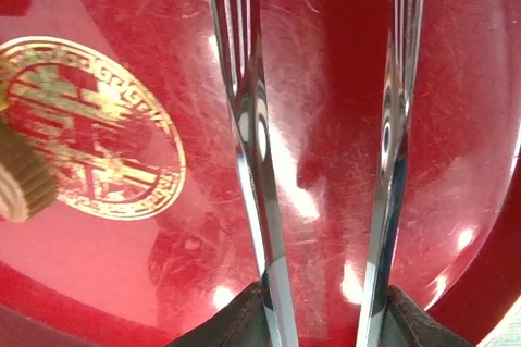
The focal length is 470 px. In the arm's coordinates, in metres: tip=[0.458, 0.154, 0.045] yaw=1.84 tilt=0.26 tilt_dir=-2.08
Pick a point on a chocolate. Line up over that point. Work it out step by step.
Chocolate: at (3, 171)
Spot straight below the gripper: (338, 233)
Offset right in the picture ≈ -0.111 m
Offset up in the picture ≈ 0.025 m
Picture right, in the arm's axes = (cos(yaw), sin(yaw)) = (cos(1.84), sin(1.84)) = (-0.266, 0.964)
Picture up, in the arm's axes = (-sin(yaw), cos(yaw)) = (-0.964, -0.266)
Move = offset right × picture right + offset up × picture up = -0.111 × (-0.266, 0.964) + 0.025 × (-0.964, -0.266) = (0.005, -0.114) m
Target = tip + move = (0.458, 0.154) + (0.005, -0.114) = (0.463, 0.040) m
Length of the move = √(0.005² + (-0.114)²) = 0.114 m
Lined up before the move (within 0.02 m)? 0.114 ≥ 0.02, so no
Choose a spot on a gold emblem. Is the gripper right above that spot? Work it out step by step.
Gold emblem: at (89, 116)
Spot straight below the gripper: (338, 233)
Offset right in the picture ≈ -0.082 m
Offset up in the picture ≈ 0.041 m
Picture right, in the arm's axes = (cos(yaw), sin(yaw)) = (cos(1.84), sin(1.84)) = (-0.266, 0.964)
Picture up, in the arm's axes = (-sin(yaw), cos(yaw)) = (-0.964, -0.266)
Move = offset right × picture right + offset up × picture up = -0.082 × (-0.266, 0.964) + 0.041 × (-0.964, -0.266) = (-0.018, -0.090) m
Target = tip + move = (0.458, 0.154) + (-0.018, -0.090) = (0.440, 0.064) m
Length of the move = √((-0.018)² + (-0.090)²) = 0.092 m
Lined up (within 0.02 m)? 0.092 ≥ 0.02, so no
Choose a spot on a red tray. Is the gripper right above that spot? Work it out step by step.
Red tray: at (67, 290)
Spot straight below the gripper: (338, 233)
Offset right in the picture ≈ -0.132 m
Offset up in the picture ≈ -0.057 m
Picture right, in the arm's axes = (cos(yaw), sin(yaw)) = (cos(1.84), sin(1.84)) = (-0.266, 0.964)
Picture up, in the arm's axes = (-sin(yaw), cos(yaw)) = (-0.964, -0.266)
Move = offset right × picture right + offset up × picture up = -0.132 × (-0.266, 0.964) + (-0.057) × (-0.964, -0.266) = (0.090, -0.112) m
Target = tip + move = (0.458, 0.154) + (0.090, -0.112) = (0.548, 0.042) m
Length of the move = √(0.090² + (-0.112)²) = 0.144 m
Lined up (within 0.02 m)? 0.144 ≥ 0.02, so no
